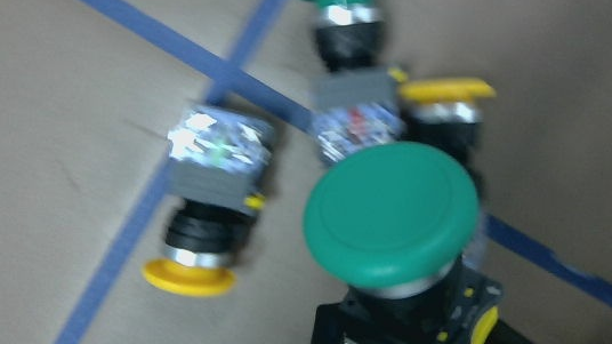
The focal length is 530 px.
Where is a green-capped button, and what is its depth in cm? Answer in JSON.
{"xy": [392, 214], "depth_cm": 11.5}
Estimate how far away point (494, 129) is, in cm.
24.5
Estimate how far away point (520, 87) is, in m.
0.244
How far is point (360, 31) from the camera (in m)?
0.212
